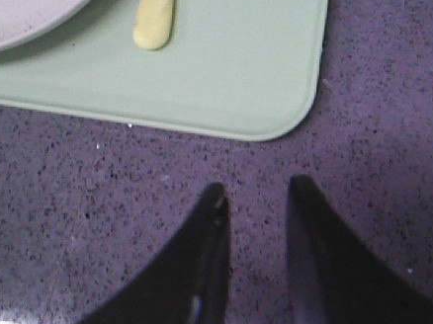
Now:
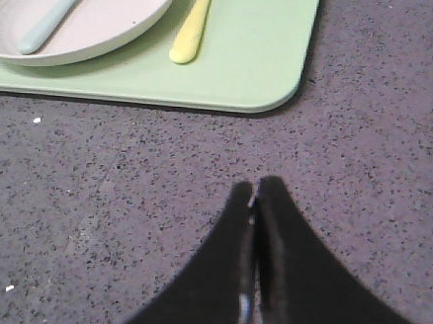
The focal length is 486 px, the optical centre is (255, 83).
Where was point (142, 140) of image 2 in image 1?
[113, 174]
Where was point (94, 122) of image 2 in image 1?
[44, 143]
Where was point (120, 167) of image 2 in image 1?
[89, 216]
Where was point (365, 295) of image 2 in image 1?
on the gripper
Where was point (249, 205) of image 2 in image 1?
on the gripper
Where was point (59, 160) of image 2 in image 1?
[7, 203]
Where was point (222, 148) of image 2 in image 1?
hidden
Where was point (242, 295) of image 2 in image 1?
on the gripper
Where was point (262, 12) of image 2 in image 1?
out of view
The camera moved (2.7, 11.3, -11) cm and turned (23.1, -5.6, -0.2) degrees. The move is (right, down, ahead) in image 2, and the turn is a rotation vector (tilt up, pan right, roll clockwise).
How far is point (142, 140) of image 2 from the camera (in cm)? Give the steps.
In image 1: (113, 174)
Lens distortion: small
Corrected for the turn = (113, 174) rotated by (-23.1, 5.6, 0.2) degrees = (143, 401)
Shift in y = 401 - 140 = 261 px
Pixels from centre = 401 - 83 = 318 px
Depth = (focal length * move down - pixels from centre * move ahead) / shift = (486 * 11.3 - 318 * (-11)) / 261 = (5491.8 - (-3498)) / 261 = 8989.8 / 261 = 34.4 cm
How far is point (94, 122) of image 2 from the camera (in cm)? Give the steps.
In image 1: (44, 143)
Lens distortion: small
Corrected for the turn = (44, 143) rotated by (-23.1, 5.6, 0.2) degrees = (73, 357)
Shift in y = 357 - 122 = 235 px
Pixels from centre = 357 - 83 = 274 px
Depth = (focal length * move down - pixels from centre * move ahead) / shift = (486 * 11.3 - 274 * (-11)) / 235 = (5491.8 - (-3014)) / 235 = 8505.8 / 235 = 36.2 cm
